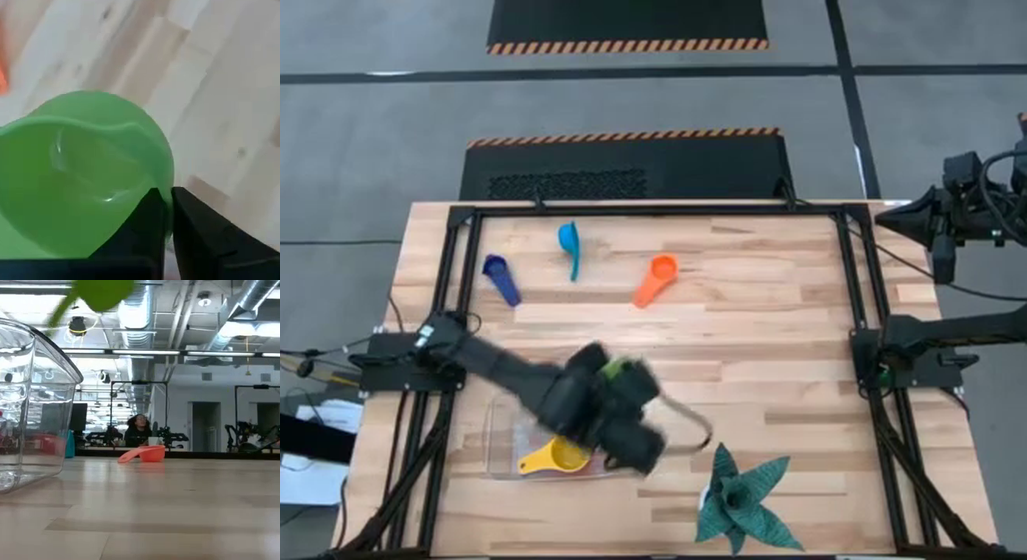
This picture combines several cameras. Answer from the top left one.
### Please compare the green measuring cup @ (71, 179) and pixel (175, 226) and say which is nearer to the camera. Use a full sentence.
Measured from the camera, the closer of the green measuring cup @ (71, 179) and pixel (175, 226) is pixel (175, 226).

### How far is pixel (73, 78) from me, looking through this camera (millimeters)? Use a full sentence.
Pixel (73, 78) is at a depth of 358 millimetres.

### Between pixel (218, 62) and pixel (150, 209), which is nearer the lens? Use a full sentence.
Between pixel (150, 209) and pixel (218, 62), the lens is nearest to pixel (150, 209).

### Quick one: depth of pixel (208, 61) (millimeters)? Use a full sentence.
As far as I can tell, pixel (208, 61) is 339 millimetres from the camera.

### How far does pixel (192, 90) lie from the point of view of this shot (millimeters)? Use a full sentence.
Pixel (192, 90) is at a depth of 336 millimetres.

### Depth reading at pixel (38, 244) (millimeters)? Use a full sentence.
Pixel (38, 244) lies at roughly 122 millimetres from the camera.

